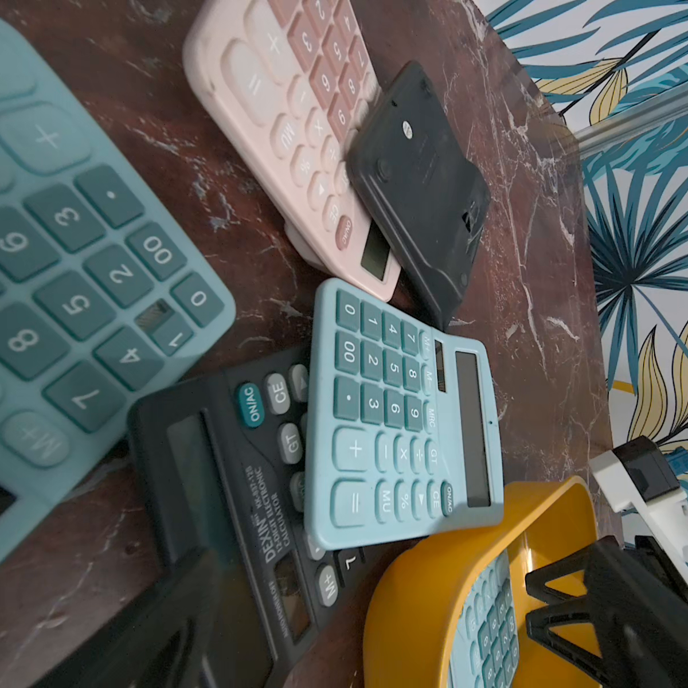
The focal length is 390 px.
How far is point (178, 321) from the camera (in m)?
0.151
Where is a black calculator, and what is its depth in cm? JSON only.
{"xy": [216, 431], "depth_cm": 14.5}
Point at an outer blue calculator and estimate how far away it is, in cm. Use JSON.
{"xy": [40, 299], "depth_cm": 11.7}
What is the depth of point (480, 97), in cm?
41.4
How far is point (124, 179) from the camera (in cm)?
14.5
